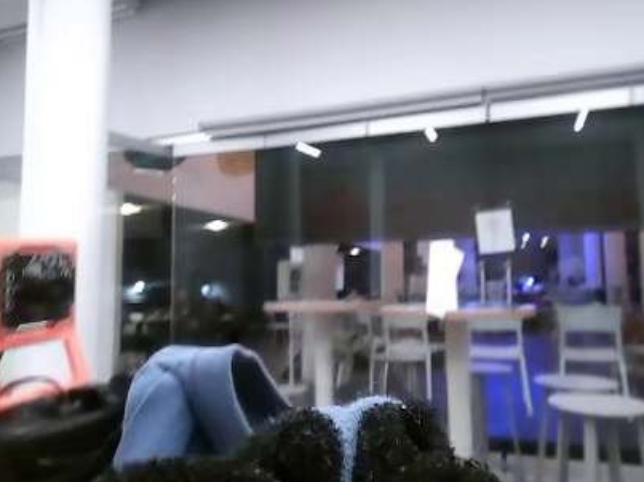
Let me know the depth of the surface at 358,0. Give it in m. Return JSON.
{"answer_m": 3.01}

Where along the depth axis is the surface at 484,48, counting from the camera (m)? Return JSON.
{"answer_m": 2.83}

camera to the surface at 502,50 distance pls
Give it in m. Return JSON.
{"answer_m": 2.81}

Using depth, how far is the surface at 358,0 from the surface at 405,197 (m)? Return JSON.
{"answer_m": 1.17}

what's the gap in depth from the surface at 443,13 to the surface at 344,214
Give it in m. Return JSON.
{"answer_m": 0.56}

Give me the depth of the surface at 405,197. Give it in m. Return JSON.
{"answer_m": 3.35}

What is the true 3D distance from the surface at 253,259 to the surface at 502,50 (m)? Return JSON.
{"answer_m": 1.95}

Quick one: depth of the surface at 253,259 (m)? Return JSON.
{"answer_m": 3.61}

